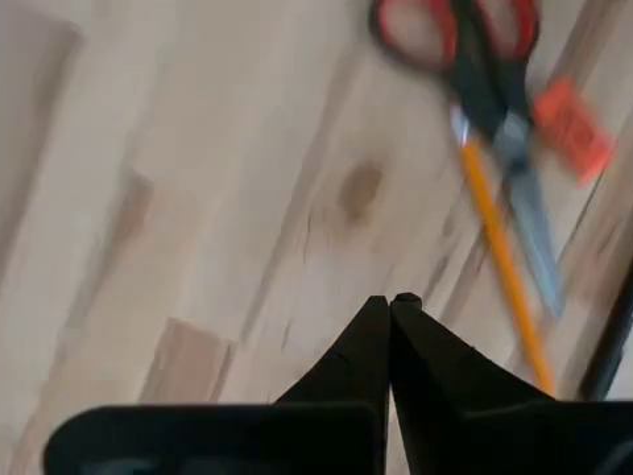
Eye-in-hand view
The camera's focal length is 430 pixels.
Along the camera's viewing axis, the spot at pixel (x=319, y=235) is 21.7 cm out.
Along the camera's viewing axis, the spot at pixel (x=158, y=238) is 22.5 cm out.
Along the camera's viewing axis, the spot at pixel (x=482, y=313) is 21.4 cm out.
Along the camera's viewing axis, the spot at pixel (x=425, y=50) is 20.0 cm out.
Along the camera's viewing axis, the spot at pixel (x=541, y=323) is 21.2 cm out.
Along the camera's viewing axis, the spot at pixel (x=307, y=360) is 22.6 cm out.
